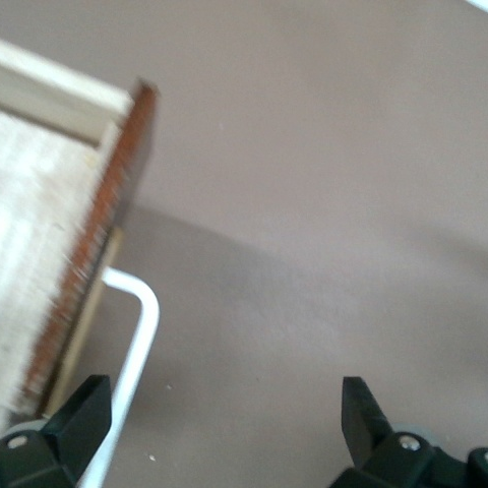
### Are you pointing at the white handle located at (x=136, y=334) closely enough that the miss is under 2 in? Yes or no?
no

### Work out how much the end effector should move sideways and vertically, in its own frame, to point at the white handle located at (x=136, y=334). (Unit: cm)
8.5 cm left, 2.4 cm down.

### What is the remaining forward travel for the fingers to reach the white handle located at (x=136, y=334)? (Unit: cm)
16.1 cm.

